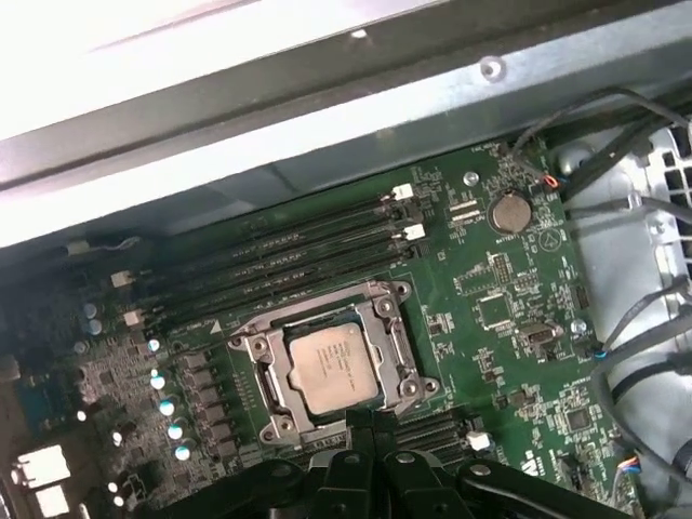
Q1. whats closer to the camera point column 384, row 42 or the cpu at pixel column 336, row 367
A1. point column 384, row 42

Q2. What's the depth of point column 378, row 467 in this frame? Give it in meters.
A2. about 0.114 m

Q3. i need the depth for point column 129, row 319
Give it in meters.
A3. about 0.218 m

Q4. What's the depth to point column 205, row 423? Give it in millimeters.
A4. about 240 mm

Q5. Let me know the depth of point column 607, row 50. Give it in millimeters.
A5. about 82 mm

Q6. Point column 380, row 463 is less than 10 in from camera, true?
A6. yes

